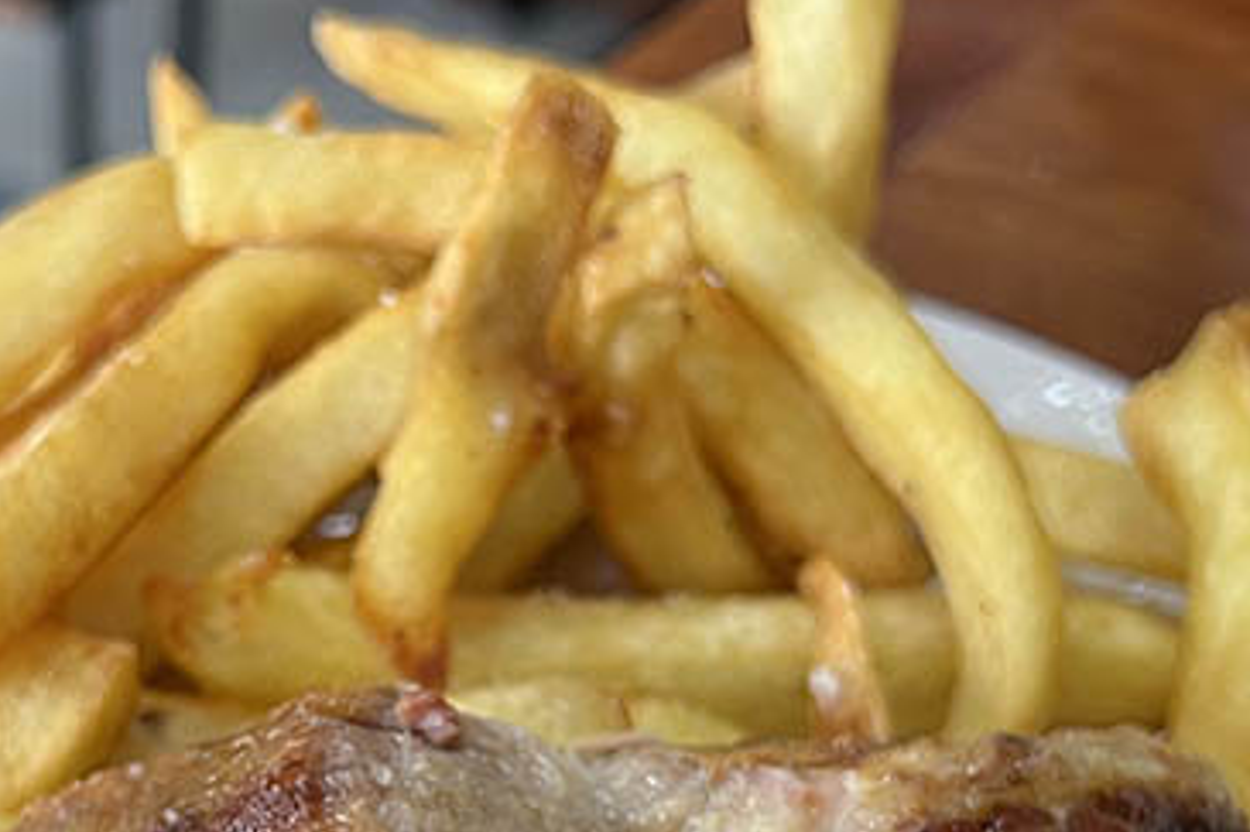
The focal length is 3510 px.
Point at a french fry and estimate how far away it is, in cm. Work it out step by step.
Pixel: (631, 648)
Opposite edges: (152, 621), (1172, 669)
Apparent size = sqrt((1172 - 152)^2 + (669 - 621)^2) = 1021 px
Physical size: about 10.7 cm
Distance = focal length * physical size / apparent size = 3510 * 10.7 / 1021 = 36.8 cm
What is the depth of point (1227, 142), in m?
0.496
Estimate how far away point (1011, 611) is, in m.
0.354
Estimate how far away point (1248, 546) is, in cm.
36.2
